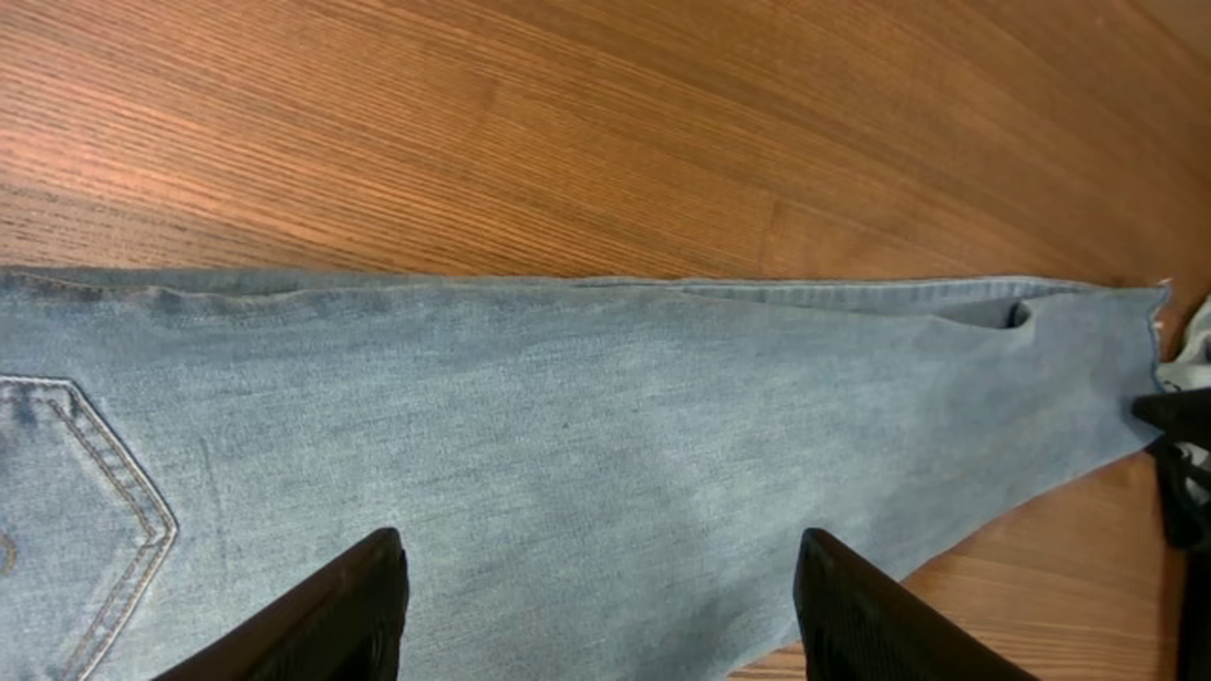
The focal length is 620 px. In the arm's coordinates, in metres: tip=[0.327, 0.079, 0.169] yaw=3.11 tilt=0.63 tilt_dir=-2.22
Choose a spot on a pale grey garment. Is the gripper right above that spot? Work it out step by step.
Pale grey garment: pixel (598, 434)
Going straight down, the gripper lands at: (437, 433)
Offset right in the image ≈ 0.077 m
Offset up in the image ≈ -0.003 m
Image right, in the arm's axes = (cos(yaw), sin(yaw)) = (cos(3.11), sin(3.11)) = (-1.000, 0.032)
Image up, in the arm's axes = (-sin(yaw), cos(yaw)) = (-0.032, -1.000)
Move = offset right × image right + offset up × image up = 0.077 × (-1.000, 0.032) + (-0.003) × (-0.032, -1.000) = (-0.077, 0.005) m
Target = tip + move = (0.327, 0.079) + (-0.077, 0.005) = (0.250, 0.084) m
Distance to move = √((-0.077)² + 0.005²) = 0.077 m
Lined up (within 0.02 m)? 0.077 ≥ 0.02, so no
